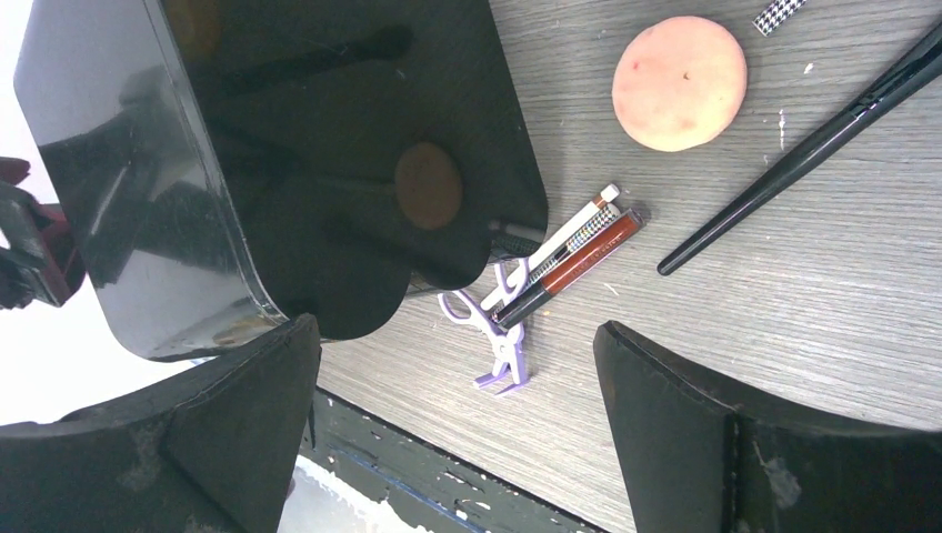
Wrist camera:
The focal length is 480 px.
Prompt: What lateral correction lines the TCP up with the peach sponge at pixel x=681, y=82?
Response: Right: 0.10 m

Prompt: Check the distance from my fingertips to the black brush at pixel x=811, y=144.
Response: 0.17 m

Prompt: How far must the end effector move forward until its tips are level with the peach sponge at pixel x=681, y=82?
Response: 0.12 m

